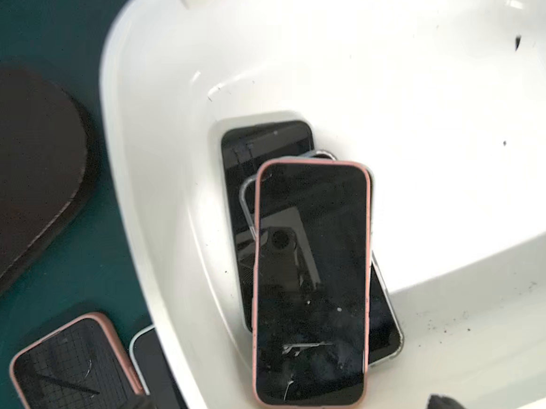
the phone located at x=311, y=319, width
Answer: 7.4 centimeters.
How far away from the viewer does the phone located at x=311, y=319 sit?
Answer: 20.2 centimeters.
